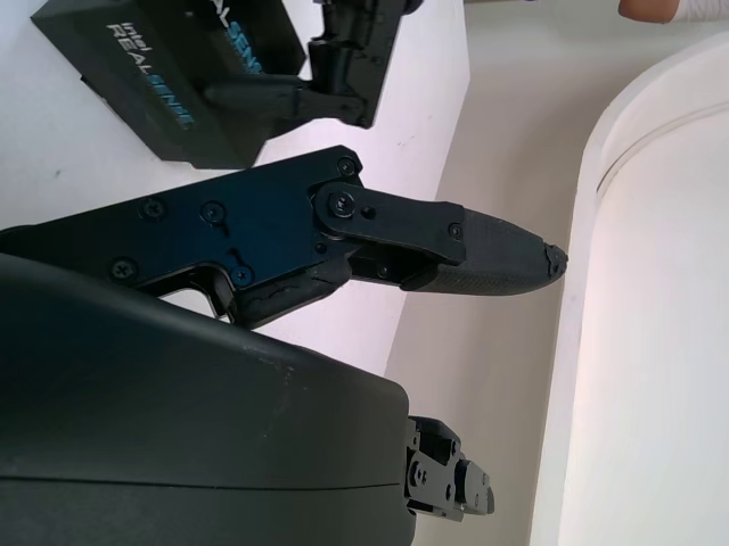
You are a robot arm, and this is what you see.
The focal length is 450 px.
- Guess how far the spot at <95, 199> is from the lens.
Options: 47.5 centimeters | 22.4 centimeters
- 22.4 centimeters
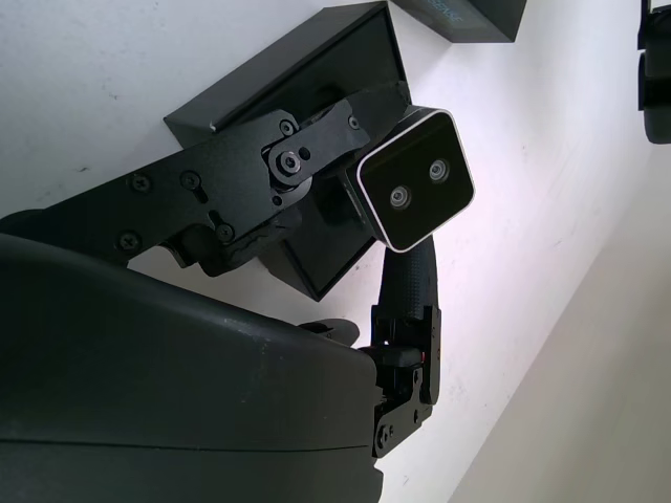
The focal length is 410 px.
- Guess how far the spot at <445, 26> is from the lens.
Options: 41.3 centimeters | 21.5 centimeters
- 21.5 centimeters
